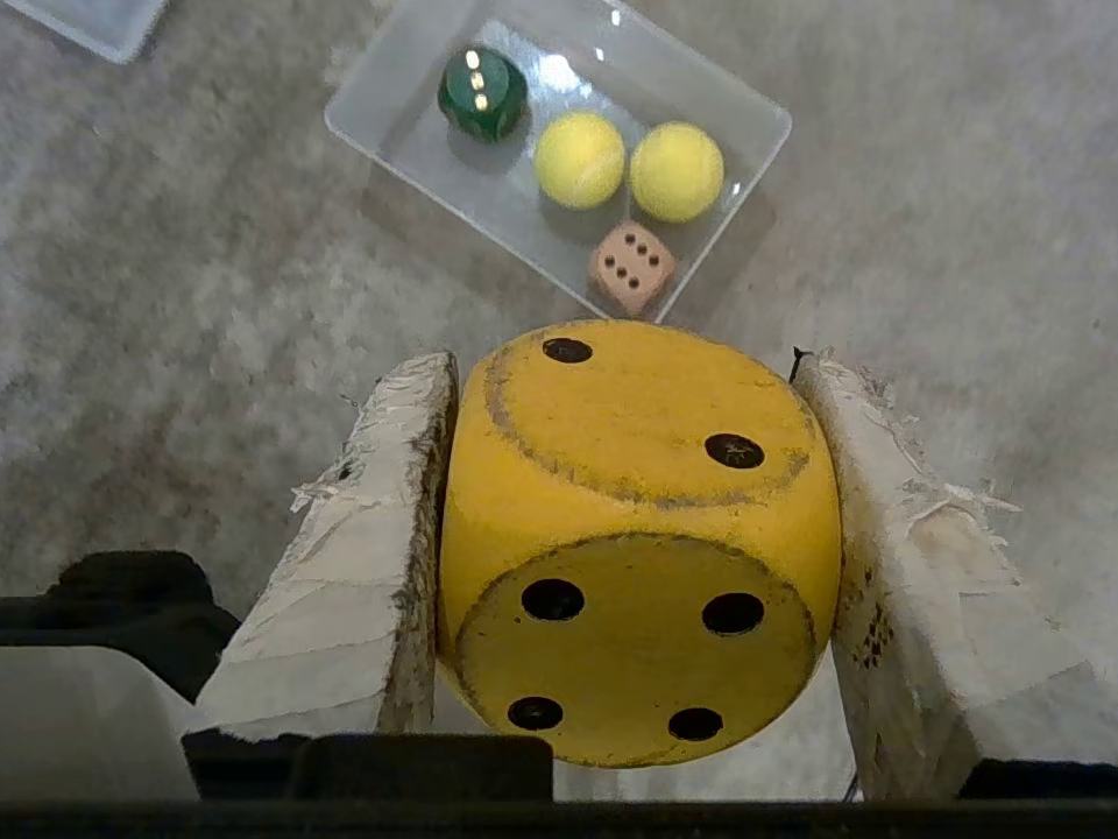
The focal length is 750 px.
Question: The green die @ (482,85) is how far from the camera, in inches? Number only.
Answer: 20.3

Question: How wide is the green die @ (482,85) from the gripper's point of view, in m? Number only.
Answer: 0.060

